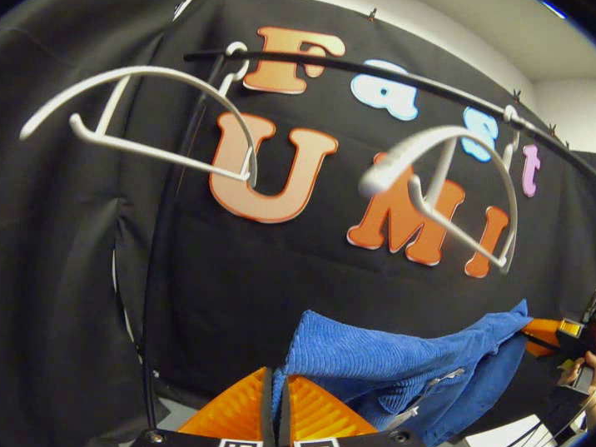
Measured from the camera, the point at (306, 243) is 28.5 inches away.
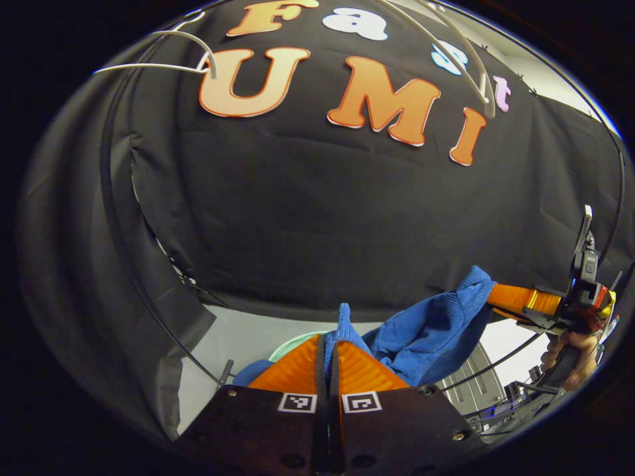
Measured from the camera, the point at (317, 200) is 27.6 inches away.
